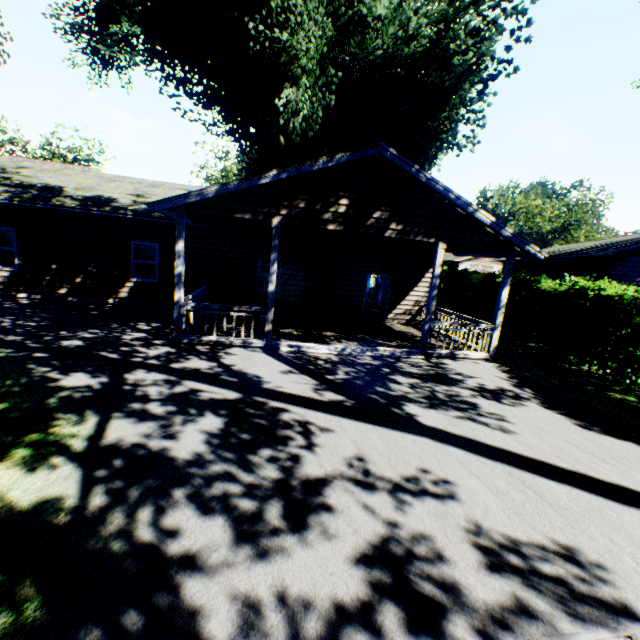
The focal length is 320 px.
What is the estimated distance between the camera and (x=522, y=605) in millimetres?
2793

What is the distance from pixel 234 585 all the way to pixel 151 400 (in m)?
3.82

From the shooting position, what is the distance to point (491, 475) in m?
4.57

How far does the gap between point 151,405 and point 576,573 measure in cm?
600

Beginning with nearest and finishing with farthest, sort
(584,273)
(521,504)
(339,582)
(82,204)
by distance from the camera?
(339,582) → (521,504) → (82,204) → (584,273)

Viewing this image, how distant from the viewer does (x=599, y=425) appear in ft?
21.8

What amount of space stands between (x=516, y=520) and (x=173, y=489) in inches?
158

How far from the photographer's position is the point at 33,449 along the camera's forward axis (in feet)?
13.4

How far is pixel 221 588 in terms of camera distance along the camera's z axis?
2666 mm

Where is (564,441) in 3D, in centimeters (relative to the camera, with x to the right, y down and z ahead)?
(443, 220, 580)

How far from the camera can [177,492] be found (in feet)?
11.9

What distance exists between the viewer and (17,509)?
3201 mm

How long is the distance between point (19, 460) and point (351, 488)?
4055mm

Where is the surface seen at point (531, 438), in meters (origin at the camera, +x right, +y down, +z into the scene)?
(3.82, 2.14, 5.78)

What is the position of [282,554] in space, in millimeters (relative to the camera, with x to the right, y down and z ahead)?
(-355, 2218, 3027)

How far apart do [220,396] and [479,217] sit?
8.44 m

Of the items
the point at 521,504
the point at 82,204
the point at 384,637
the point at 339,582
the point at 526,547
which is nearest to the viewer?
the point at 384,637

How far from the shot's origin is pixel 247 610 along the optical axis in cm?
252

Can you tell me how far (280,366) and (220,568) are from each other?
17.5ft

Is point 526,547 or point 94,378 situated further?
point 94,378

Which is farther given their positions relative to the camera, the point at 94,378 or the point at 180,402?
the point at 94,378

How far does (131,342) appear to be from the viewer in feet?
28.5

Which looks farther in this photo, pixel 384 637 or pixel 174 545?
pixel 174 545
